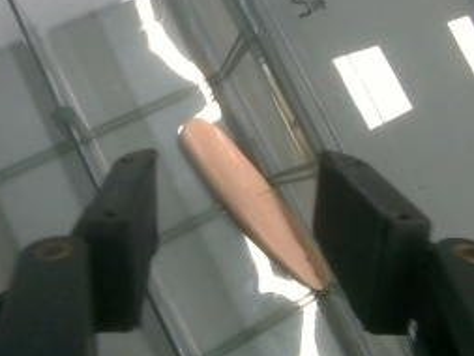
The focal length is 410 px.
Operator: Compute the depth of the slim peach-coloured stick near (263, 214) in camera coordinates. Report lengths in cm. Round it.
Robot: 16 centimetres
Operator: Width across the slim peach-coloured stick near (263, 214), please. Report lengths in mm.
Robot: 17 millimetres
